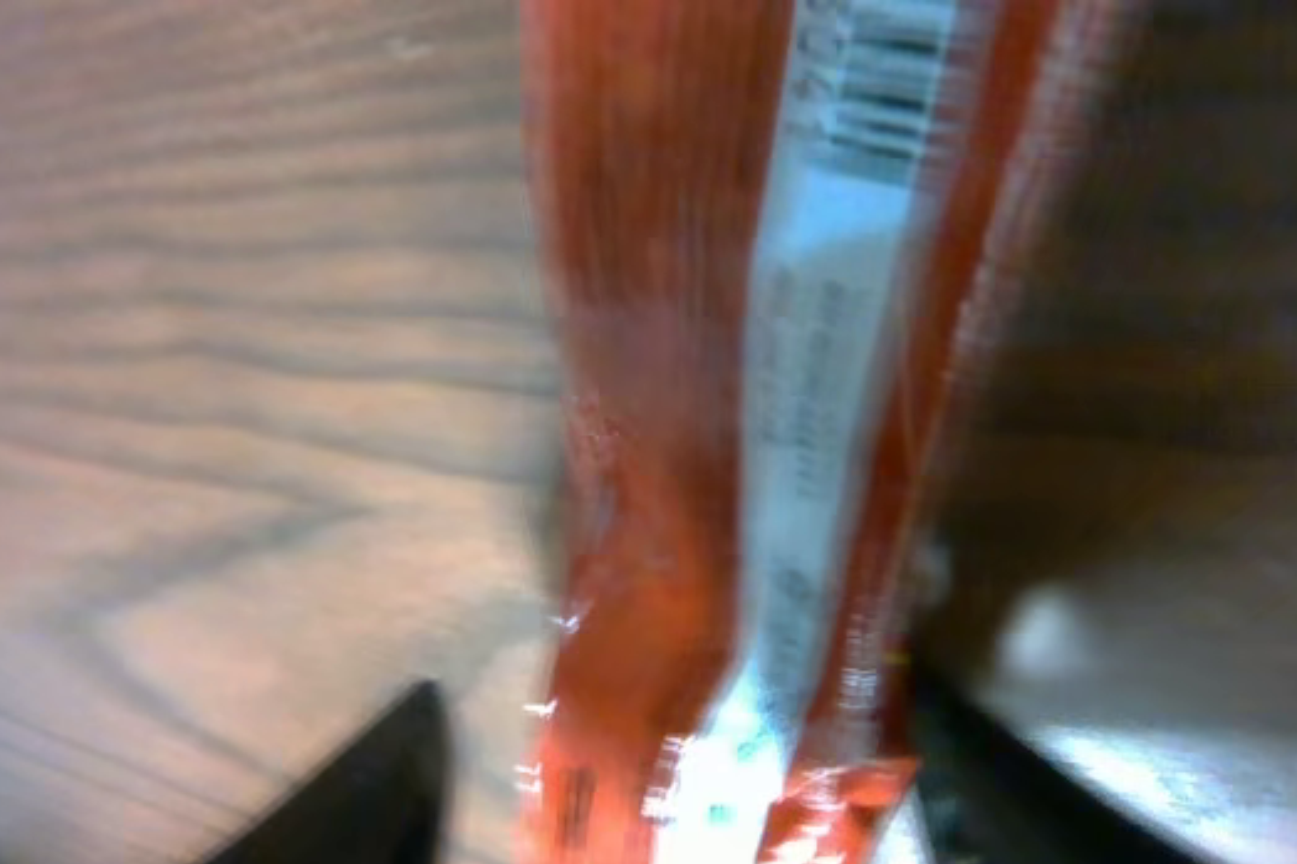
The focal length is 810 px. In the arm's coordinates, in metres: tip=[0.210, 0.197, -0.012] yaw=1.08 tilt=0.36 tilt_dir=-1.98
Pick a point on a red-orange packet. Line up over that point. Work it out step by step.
Red-orange packet: at (795, 149)
Going straight down, the gripper lands at: (669, 737)
Error right in the image ≈ 0.010 m
Error up in the image ≈ 0.066 m
Image right, in the arm's axes = (cos(yaw), sin(yaw)) = (cos(1.08), sin(1.08)) = (0.471, 0.882)
Image up, in the arm's axes = (-sin(yaw), cos(yaw)) = (-0.882, 0.471)
Move = error right · image right + error up · image up = 0.010 · (0.471, 0.882) + 0.066 · (-0.882, 0.471) = (-0.054, 0.040) m
Target = tip + move = (0.210, 0.197) + (-0.054, 0.040) = (0.156, 0.237) m
Length of the move = √((-0.054)² + 0.040²) = 0.067 m
Lined up before the move (within 0.02 m)? 0.067 ≥ 0.02, so no
